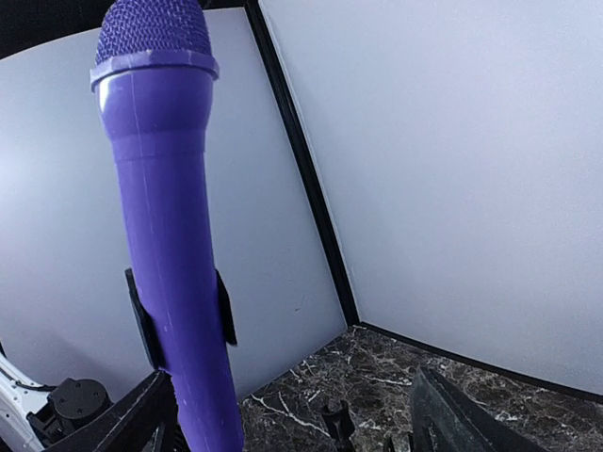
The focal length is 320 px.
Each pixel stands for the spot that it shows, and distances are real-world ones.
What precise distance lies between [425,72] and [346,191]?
0.352 m

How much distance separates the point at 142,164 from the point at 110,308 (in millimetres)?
634

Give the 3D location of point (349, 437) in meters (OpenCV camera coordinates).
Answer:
(0.072, 0.269, 0.348)

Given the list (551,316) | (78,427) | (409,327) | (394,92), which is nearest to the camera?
(78,427)

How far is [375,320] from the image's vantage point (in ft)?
2.777

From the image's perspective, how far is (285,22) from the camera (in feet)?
2.242

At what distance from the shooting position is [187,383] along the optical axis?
11.7cm

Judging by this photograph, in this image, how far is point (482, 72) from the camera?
38.6cm

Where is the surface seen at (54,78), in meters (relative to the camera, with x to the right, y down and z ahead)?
(-0.502, -0.312, 0.500)

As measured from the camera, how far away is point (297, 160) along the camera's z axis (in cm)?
82.2

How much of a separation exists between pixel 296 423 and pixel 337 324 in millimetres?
376

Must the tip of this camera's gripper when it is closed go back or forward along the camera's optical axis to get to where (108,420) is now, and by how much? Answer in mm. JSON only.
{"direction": "back", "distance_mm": 33}

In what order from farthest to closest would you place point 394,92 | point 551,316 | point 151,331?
point 394,92
point 551,316
point 151,331

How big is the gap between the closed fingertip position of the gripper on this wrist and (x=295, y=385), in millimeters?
687

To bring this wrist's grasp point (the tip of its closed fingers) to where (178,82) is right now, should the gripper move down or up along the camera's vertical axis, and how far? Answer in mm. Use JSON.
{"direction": "up", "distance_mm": 97}

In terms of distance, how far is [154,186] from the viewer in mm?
97

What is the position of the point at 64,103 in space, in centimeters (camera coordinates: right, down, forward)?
(-47.4, -25.7, 52.0)

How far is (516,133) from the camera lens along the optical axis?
380 millimetres

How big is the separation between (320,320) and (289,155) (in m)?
0.460

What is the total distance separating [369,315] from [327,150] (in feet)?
1.525

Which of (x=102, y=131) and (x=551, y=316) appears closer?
(x=551, y=316)

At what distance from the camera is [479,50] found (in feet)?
1.226

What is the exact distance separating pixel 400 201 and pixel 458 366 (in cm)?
37.0

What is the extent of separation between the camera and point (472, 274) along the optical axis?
1.755 feet

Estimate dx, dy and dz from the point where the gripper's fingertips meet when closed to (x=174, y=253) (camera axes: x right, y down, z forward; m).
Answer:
(-0.040, -0.043, 0.011)

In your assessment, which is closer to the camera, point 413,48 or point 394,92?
point 413,48

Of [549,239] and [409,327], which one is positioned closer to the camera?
[549,239]
